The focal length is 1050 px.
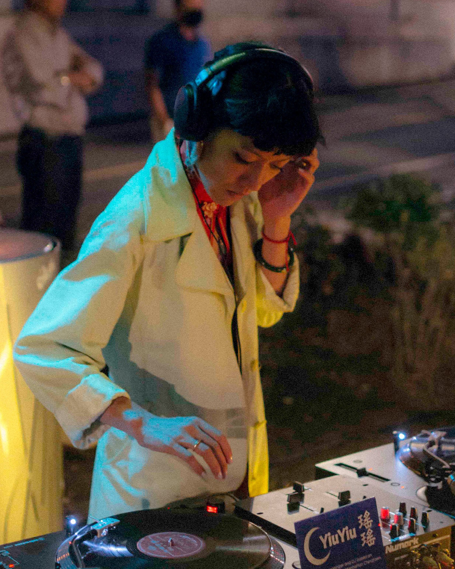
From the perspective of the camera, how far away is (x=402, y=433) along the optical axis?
6.58 feet

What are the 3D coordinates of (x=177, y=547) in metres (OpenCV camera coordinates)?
(-0.07, 0.39, 1.57)

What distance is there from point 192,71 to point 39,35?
961mm

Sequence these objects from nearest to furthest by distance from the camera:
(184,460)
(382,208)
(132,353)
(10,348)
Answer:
(184,460)
(132,353)
(10,348)
(382,208)

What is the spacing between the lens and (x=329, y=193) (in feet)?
32.4

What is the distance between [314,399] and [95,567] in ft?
13.5

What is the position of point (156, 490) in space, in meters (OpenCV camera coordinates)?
(-0.13, 0.38, 1.96)

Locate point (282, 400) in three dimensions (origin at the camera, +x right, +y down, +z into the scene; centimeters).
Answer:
(29, 61, 550)

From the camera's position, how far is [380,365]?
19.3 ft

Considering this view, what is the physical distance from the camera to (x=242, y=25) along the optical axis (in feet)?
54.7

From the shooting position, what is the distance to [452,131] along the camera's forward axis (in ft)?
46.3

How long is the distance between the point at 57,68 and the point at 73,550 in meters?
4.79

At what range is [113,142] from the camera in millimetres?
12685

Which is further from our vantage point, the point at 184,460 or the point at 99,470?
the point at 99,470

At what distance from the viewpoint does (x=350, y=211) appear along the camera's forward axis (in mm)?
6837

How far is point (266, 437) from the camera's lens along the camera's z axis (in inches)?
86.5

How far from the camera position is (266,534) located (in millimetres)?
1627

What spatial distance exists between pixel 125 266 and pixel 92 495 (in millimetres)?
525

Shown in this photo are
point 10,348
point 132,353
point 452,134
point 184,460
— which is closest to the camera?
point 184,460

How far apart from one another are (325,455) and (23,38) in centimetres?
284

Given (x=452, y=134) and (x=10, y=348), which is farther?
(x=452, y=134)

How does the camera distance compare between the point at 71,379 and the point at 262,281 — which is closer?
the point at 71,379

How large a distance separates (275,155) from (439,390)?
156 inches
